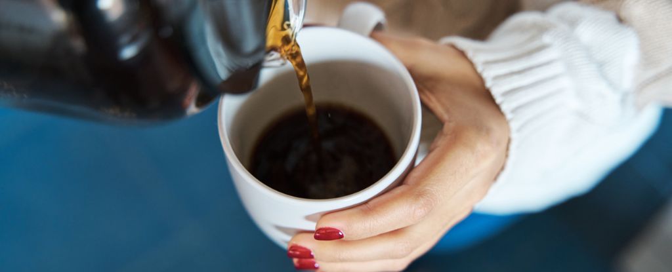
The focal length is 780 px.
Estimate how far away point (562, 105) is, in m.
0.427
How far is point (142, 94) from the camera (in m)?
0.296
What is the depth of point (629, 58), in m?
0.430
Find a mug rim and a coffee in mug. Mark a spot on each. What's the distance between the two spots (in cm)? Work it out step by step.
Mug rim: at (356, 195), depth: about 32.6 cm
Coffee in mug: at (327, 160), depth: about 41.7 cm
Gap in the image plane: about 1.8 cm
Depth gap = 41.7 - 32.6 = 9.1 cm
Distance = sqrt(gap in the image plane^2 + depth gap^2) = sqrt(1.8^2 + 9.1^2) = 9.3 cm
